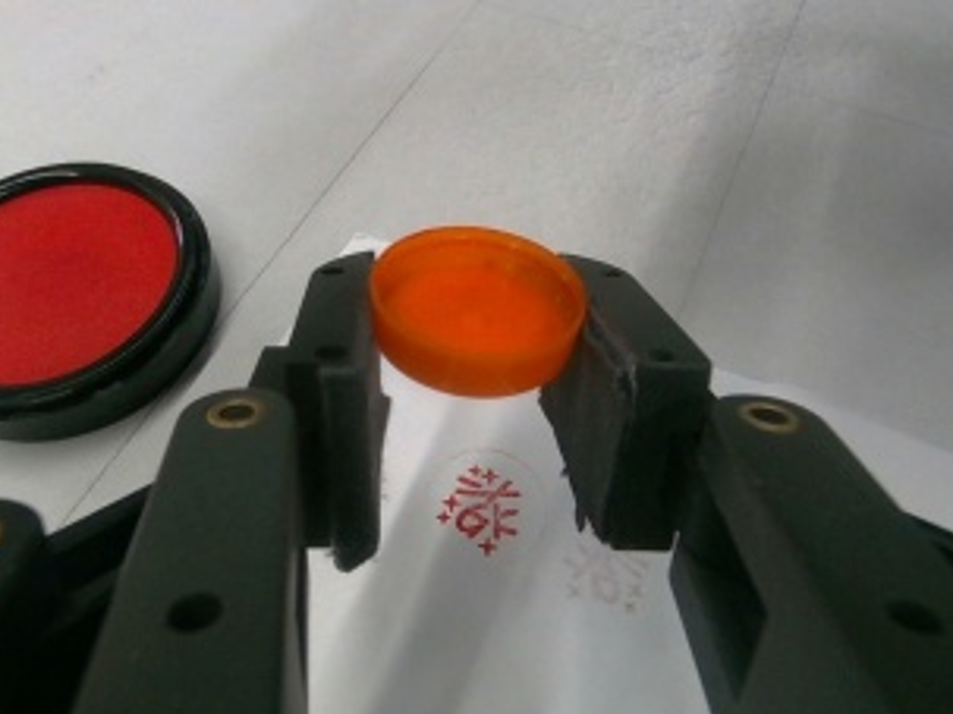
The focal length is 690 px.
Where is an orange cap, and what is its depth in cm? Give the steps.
Position in the image: (476, 294)
Opposite edges: (372, 311), (583, 311)
Size in pixels = 583 - 372 = 211 px
Physical size ~ 2.5 cm
Distance from the camera = focal length * physical size / size in pixels = 690 * 2.5 / 211 = 8.2 cm
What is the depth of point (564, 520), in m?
0.13
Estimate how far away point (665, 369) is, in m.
0.07
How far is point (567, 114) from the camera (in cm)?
19.2
